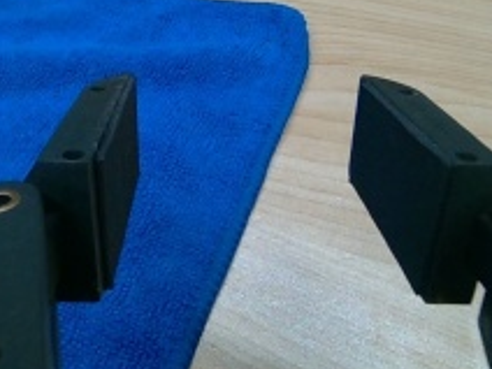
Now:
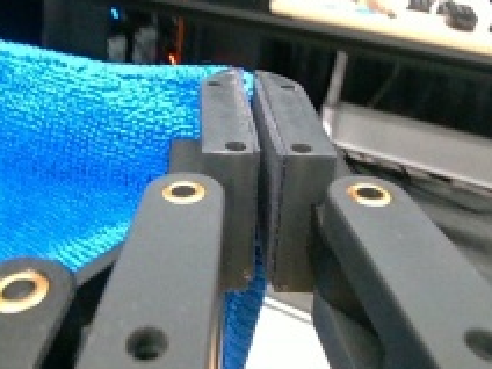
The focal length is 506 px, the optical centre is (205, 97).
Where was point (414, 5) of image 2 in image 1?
out of view
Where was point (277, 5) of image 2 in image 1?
out of view
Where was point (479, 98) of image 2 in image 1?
out of view
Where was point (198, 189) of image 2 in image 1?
on the gripper
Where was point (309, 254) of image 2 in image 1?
on the gripper
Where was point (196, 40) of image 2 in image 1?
out of view
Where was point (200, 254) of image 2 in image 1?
on the gripper
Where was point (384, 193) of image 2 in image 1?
on the gripper
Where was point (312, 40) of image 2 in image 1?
out of view
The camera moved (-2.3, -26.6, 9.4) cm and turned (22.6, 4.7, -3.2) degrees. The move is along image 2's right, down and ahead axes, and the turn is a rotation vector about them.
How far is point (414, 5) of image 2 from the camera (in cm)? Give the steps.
Same point in image 1: out of view, so can't triangulate
Estimated depth ~ 119.6 cm
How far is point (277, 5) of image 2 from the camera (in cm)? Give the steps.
Same point in image 1: out of view, so can't triangulate
Estimated depth ~ 113.8 cm
